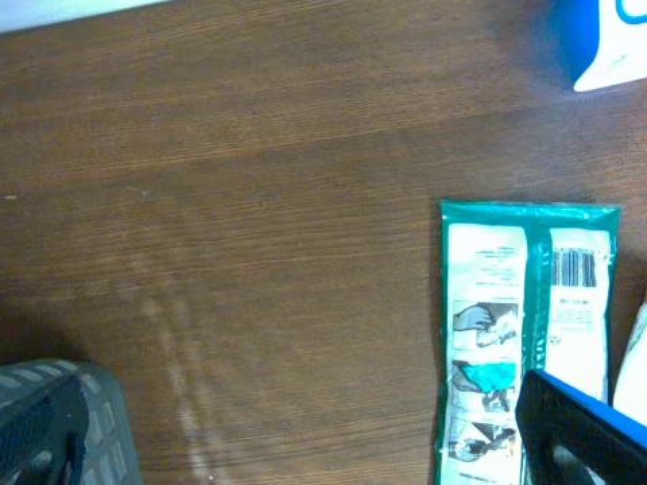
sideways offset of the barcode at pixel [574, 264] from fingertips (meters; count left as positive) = -0.214
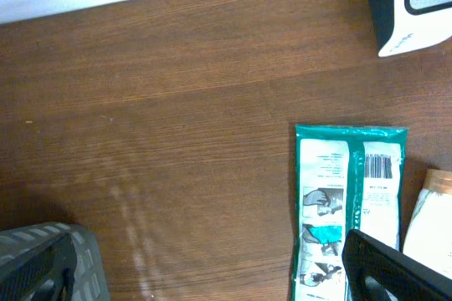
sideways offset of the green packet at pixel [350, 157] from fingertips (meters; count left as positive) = -0.178
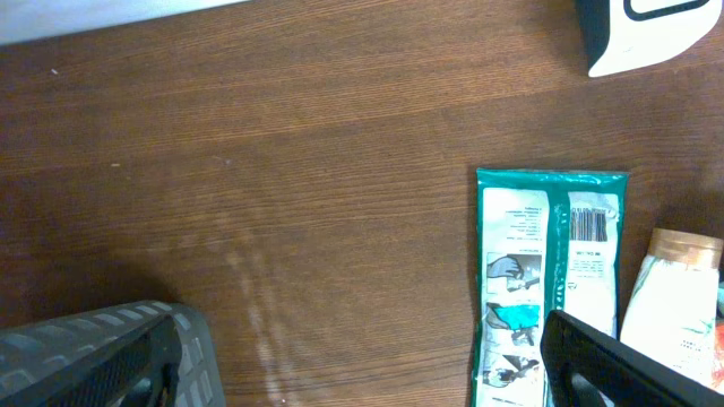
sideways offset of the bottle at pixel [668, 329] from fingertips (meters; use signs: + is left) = -0.268
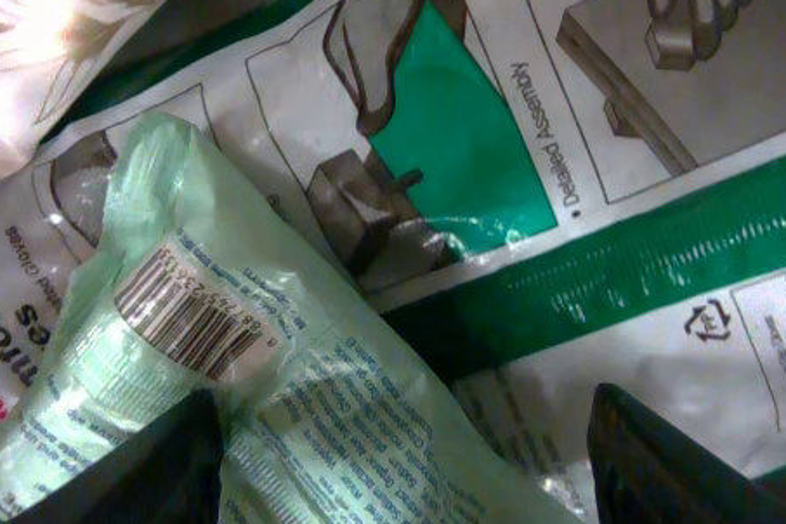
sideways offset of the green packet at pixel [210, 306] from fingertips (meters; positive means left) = +0.030
